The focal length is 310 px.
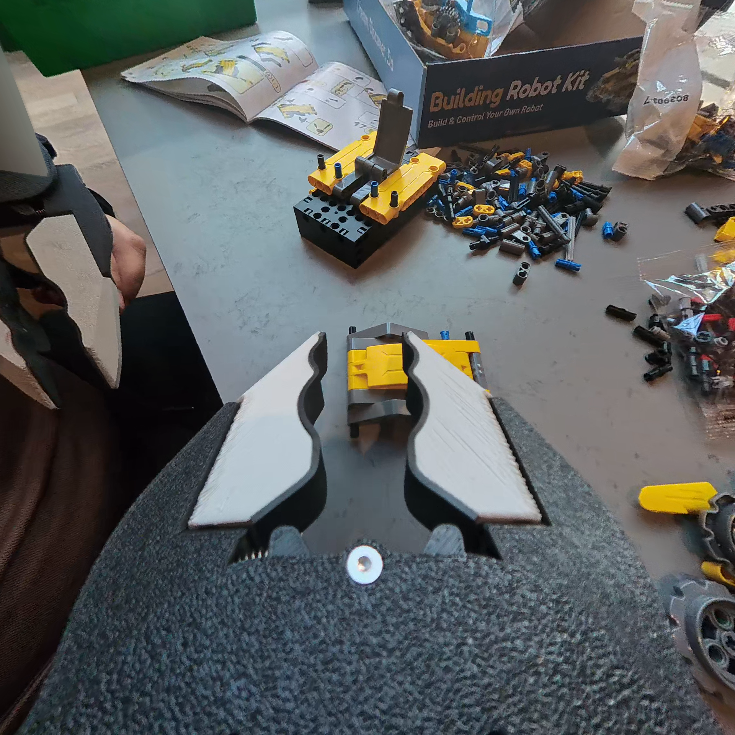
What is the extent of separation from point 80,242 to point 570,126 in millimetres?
414

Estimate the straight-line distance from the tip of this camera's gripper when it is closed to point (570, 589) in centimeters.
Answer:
11.8

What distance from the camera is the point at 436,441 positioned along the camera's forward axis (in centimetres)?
8.0

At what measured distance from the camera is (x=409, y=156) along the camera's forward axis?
0.785 feet

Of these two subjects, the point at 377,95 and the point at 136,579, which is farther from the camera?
the point at 377,95

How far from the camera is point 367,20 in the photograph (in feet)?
1.096

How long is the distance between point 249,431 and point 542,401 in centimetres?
16.2

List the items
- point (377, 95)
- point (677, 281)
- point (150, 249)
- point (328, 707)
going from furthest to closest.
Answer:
point (150, 249)
point (377, 95)
point (677, 281)
point (328, 707)

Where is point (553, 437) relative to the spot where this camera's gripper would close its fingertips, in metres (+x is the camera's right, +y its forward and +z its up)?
(0.101, 0.015, -0.052)

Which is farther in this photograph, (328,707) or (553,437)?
(553,437)

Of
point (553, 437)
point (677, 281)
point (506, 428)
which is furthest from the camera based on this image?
point (677, 281)

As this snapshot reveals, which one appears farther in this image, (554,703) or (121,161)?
(121,161)

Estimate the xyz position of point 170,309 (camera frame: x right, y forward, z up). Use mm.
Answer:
(-228, 358, 67)

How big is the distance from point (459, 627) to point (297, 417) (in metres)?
0.059

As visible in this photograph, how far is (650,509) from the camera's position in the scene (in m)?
0.145

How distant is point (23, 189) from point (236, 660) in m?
0.252

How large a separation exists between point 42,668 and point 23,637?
0.094ft

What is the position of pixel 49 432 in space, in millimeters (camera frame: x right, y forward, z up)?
(-221, 214, -45)

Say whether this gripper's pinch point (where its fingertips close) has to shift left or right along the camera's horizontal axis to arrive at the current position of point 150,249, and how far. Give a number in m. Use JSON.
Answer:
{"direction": "left", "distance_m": 0.848}

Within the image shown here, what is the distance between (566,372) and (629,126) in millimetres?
231

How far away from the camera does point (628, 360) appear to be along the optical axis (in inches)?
7.39

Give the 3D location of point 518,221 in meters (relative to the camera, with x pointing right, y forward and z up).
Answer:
(0.116, 0.237, 0.112)

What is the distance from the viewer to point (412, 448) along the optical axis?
0.079 meters

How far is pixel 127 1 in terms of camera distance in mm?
338

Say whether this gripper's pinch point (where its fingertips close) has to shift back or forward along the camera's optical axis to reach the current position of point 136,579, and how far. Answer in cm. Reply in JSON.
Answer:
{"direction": "back", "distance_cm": 10.0}

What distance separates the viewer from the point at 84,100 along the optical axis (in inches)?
67.89

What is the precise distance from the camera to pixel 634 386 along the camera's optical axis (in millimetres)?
180
